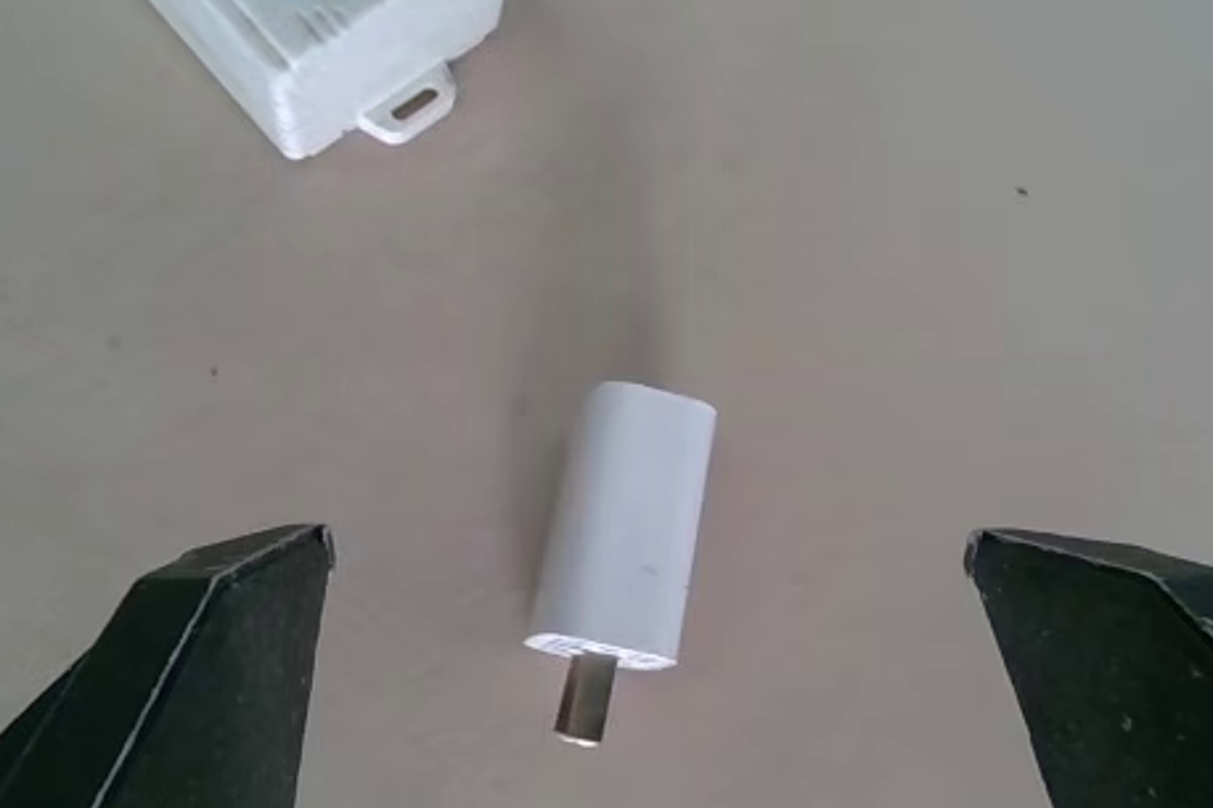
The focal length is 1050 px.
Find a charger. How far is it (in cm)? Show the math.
Location: (626, 523)
Edge pixels: (545, 552), (688, 580)
Size in pixels = sqrt((688 - 545)^2 + (580 - 552)^2) = 146 px
True size: about 2.7 cm
Depth = focal length * true size / size in pixels = 1050 * 2.7 / 146 = 19.4 cm
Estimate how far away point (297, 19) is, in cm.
19.0
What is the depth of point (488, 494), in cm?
21.7
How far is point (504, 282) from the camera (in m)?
0.231
